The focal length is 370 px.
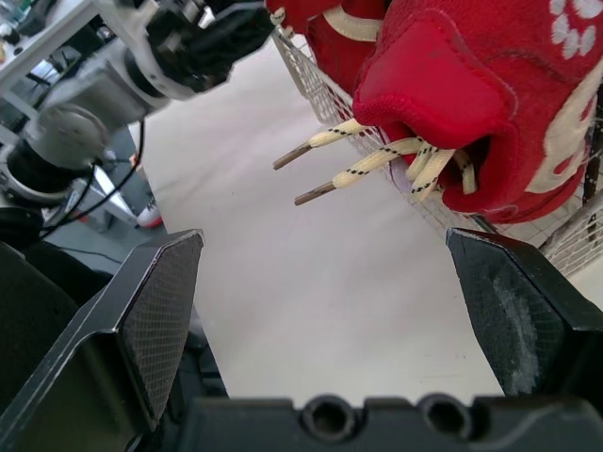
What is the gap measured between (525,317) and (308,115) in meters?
0.34

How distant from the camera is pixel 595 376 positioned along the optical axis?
0.190 ft

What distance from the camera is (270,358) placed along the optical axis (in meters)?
0.27

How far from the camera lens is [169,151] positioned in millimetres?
449

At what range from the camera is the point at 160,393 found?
7.2cm

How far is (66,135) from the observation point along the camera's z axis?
1.016 feet

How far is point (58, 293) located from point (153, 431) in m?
0.26

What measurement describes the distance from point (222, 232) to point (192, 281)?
0.849ft

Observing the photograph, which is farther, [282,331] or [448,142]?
[282,331]

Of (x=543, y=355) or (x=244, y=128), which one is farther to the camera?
(x=244, y=128)

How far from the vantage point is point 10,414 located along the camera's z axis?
0.05 m

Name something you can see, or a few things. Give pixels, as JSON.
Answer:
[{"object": "dangling laces", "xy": [377, 155]}]

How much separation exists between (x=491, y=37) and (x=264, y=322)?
242 millimetres

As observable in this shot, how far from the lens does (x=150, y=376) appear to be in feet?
0.22

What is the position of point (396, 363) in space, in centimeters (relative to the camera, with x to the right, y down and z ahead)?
(6.1, 8.9, 23.4)

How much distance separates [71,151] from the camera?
0.32 m

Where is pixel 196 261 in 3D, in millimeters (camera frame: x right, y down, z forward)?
(-28, 10, 99)

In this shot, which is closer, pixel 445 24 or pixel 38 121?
pixel 445 24
